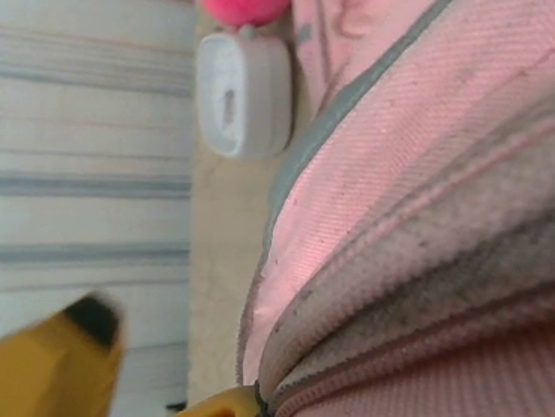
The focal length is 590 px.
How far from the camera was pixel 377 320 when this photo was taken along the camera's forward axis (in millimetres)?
73

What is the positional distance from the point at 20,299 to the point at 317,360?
1.948 ft

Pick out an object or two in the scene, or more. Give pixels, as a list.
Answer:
- backpack [537,143]

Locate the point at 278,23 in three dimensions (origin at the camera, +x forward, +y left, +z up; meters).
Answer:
(0.431, -0.001, 0.137)

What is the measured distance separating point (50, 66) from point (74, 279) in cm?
22.3

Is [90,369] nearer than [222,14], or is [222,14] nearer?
[90,369]

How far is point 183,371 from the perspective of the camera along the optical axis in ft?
2.260

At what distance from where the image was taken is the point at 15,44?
1.938 ft

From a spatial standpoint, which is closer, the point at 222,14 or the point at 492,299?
the point at 492,299

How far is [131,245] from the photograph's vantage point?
0.654m

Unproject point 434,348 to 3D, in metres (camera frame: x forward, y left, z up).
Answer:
(0.068, -0.018, -0.016)

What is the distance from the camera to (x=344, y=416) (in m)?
0.070

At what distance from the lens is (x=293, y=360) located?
0.275 ft

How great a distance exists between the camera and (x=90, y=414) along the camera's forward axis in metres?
0.217

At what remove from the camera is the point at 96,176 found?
2.081 feet

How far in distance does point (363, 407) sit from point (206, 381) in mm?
538

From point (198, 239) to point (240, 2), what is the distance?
0.274 m

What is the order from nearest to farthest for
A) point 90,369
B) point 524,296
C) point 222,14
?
point 524,296 → point 90,369 → point 222,14
